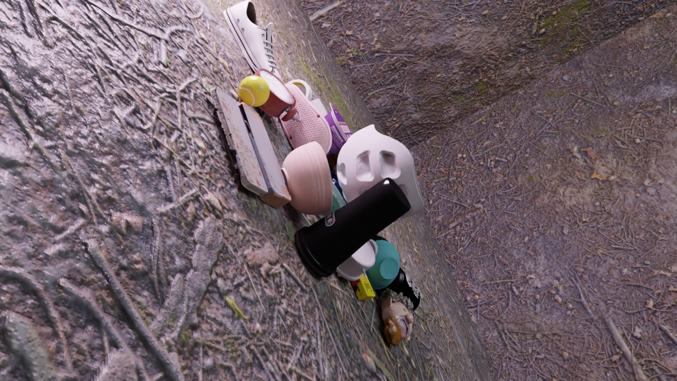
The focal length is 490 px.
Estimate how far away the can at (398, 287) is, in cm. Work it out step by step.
Endpoints: (392, 281), (419, 305)
Actual span: about 9.7 cm
Apparent span = sqrt((419 - 392)^2 + (305 - 281)^2) = 36 px
Distance from the camera = focal length * actual span / apparent span = 490 * 9.7 / 36 = 132.0 cm
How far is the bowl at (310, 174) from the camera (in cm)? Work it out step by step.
Endpoints: (305, 143), (322, 215)
Actual span: about 14.6 cm
Apparent span = sqrt((322 - 305)^2 + (215 - 143)^2) = 74 px
Distance from the camera = focal length * actual span / apparent span = 490 * 14.6 / 74 = 96.7 cm
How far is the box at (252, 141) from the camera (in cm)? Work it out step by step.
Endpoints: (233, 97), (272, 206)
Actual span: about 21.1 cm
Apparent span = sqrt((272 - 233)^2 + (206 - 97)^2) = 116 px
Distance from the camera = focal length * actual span / apparent span = 490 * 21.1 / 116 = 89.1 cm
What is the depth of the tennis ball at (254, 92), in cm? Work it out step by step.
Endpoints: (253, 74), (253, 107)
Actual span: about 6.8 cm
Apparent span = 107 - 74 = 33 px
Distance from the camera = focal length * actual span / apparent span = 490 * 6.8 / 33 = 101.0 cm
